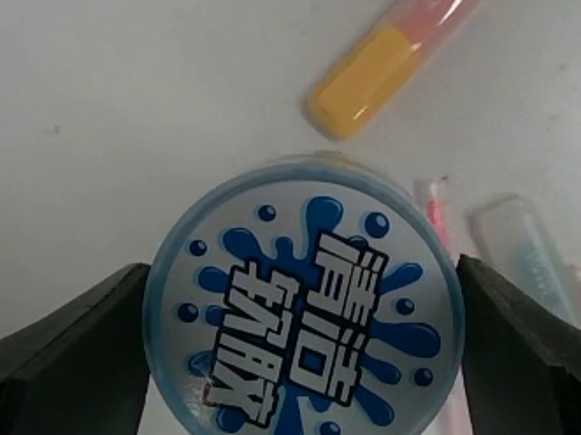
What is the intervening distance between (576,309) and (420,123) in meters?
0.093

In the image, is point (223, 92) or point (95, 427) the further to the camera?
point (223, 92)

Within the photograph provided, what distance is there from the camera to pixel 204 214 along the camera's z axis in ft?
0.441

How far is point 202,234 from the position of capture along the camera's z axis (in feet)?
0.442

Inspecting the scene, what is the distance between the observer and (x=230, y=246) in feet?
0.440

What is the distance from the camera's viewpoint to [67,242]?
0.293 metres

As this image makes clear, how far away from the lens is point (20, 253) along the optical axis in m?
0.297

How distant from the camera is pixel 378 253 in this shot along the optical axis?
0.132 metres

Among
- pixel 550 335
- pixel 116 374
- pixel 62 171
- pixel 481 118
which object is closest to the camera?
pixel 550 335

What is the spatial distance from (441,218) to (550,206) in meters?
0.042

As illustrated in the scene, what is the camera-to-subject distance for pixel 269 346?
0.444 ft

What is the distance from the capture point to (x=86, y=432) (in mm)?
107

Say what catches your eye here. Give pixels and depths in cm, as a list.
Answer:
- roll (304, 321): 13.4 cm

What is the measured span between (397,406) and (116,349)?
2.12 inches

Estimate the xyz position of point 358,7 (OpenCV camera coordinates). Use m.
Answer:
(0.027, -0.083, 0.270)

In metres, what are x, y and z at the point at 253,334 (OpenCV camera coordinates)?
(-0.007, 0.022, 0.135)

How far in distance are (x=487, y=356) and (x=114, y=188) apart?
20.5 centimetres

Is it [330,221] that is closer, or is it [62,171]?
[330,221]
